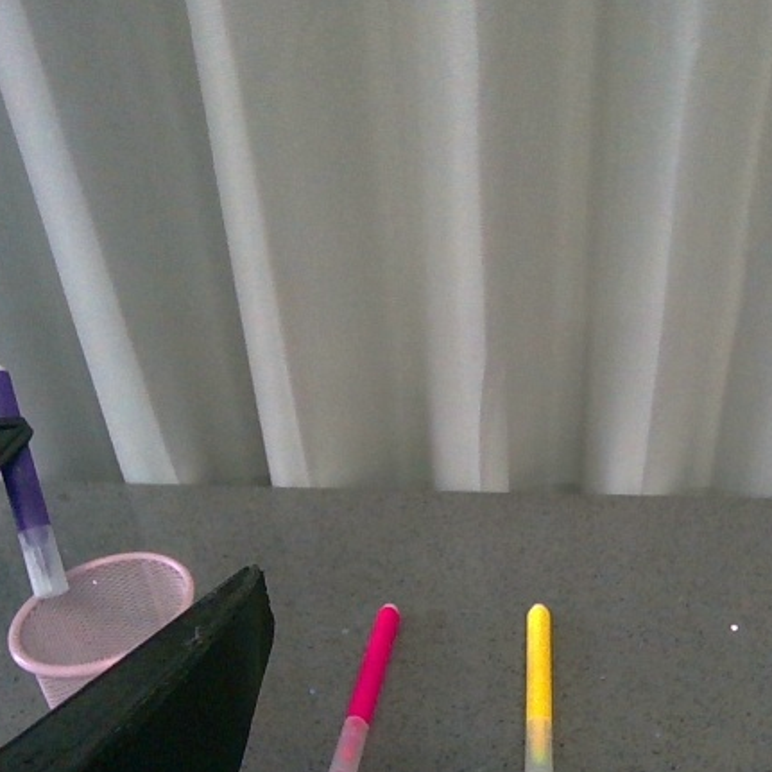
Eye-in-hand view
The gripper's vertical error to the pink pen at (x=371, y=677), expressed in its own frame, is 29.0 cm down.
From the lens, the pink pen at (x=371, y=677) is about 44.9 cm away.
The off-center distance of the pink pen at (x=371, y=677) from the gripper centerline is 8.5 cm left.
